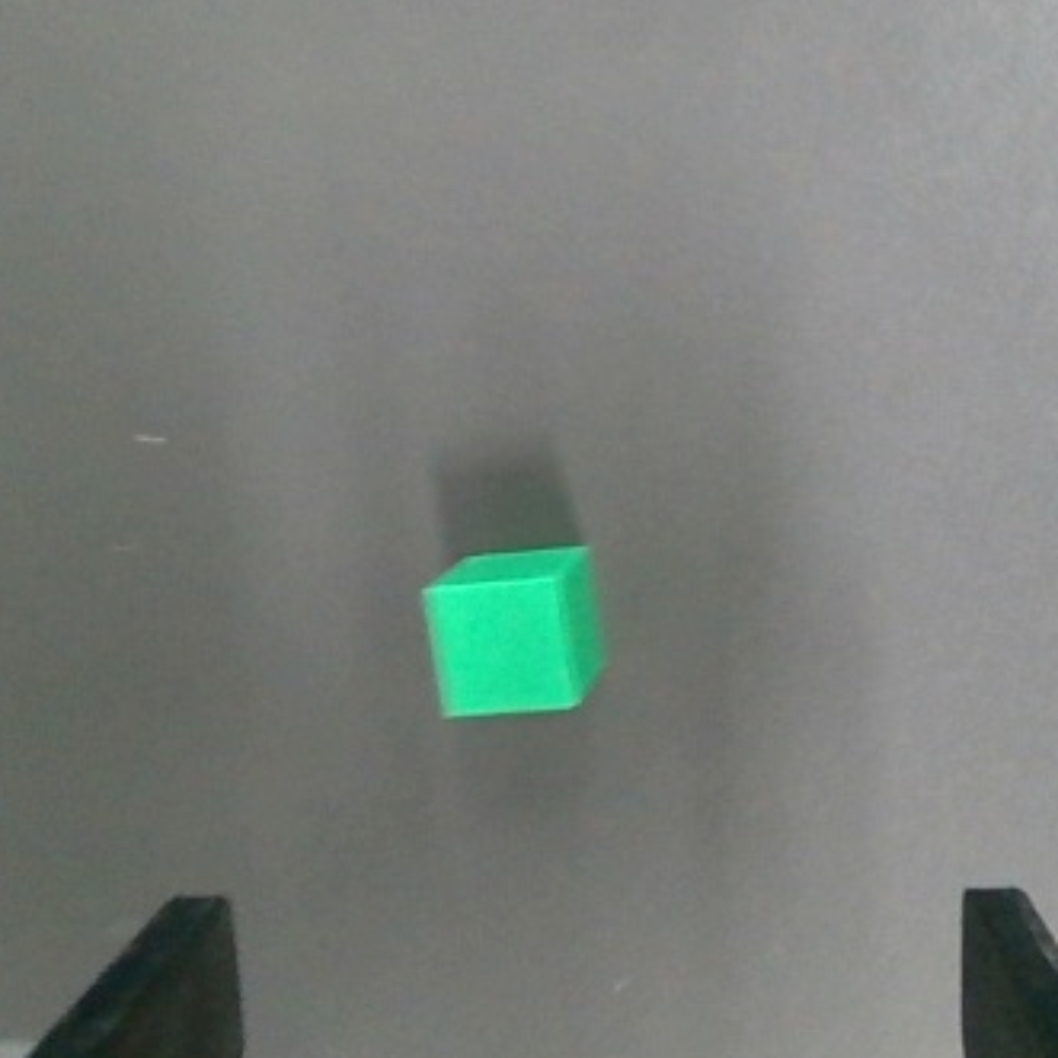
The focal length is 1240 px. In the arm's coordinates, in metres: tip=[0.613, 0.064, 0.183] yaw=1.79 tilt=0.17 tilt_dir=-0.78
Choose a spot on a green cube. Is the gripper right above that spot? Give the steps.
Green cube: pixel (513, 612)
Where the gripper would land: (738, 610)
Gap right in the picture ≈ -0.052 m
Gap up in the picture ≈ 0.010 m
Picture right, in the arm's axes = (cos(yaw), sin(yaw)) = (cos(1.79), sin(1.79)) = (-0.217, 0.976)
Picture up, in the arm's axes = (-sin(yaw), cos(yaw)) = (-0.976, -0.217)
Move = gap right × picture right + gap up × picture up = -0.052 × (-0.217, 0.976) + 0.010 × (-0.976, -0.217) = (0.002, -0.053) m
New position = tip + move = (0.613, 0.064) + (0.002, -0.053) = (0.615, 0.011) m
Distance to move = √(0.002² + (-0.053)²) = 0.053 m
Lined up (within 0.02 m)? 0.053 ≥ 0.02, so no
